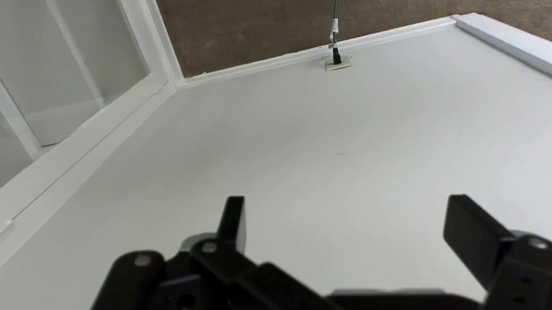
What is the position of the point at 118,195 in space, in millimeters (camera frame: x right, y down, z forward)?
(-336, 86, 800)

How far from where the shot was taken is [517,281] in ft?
0.299

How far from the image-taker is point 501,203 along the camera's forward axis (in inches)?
18.25

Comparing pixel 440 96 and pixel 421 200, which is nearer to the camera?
pixel 421 200

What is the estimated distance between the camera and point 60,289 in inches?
21.59

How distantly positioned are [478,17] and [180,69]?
1258mm

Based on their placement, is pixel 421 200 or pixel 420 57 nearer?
pixel 421 200

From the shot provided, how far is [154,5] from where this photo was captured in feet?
5.173

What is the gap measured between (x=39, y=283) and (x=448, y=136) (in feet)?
2.361

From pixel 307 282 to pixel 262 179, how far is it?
289 mm

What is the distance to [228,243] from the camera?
0.402ft

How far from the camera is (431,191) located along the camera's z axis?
0.527 meters

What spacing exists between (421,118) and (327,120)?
213 mm

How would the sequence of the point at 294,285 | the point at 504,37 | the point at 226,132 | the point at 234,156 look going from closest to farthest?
the point at 294,285
the point at 234,156
the point at 226,132
the point at 504,37

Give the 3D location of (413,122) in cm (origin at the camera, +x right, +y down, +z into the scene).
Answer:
(27.8, -6.7, 76.1)

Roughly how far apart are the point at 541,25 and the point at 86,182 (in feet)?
5.782

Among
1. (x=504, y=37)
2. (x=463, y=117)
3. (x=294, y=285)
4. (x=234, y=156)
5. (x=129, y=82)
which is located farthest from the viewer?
(x=129, y=82)

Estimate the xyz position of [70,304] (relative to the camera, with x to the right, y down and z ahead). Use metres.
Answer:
(-0.281, 0.205, 0.511)

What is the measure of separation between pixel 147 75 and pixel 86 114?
0.404 metres

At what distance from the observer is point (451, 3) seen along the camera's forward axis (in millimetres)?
1514

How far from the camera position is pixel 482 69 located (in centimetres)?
95.7

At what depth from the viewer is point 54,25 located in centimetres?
108.5

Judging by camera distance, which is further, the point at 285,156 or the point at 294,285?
the point at 285,156
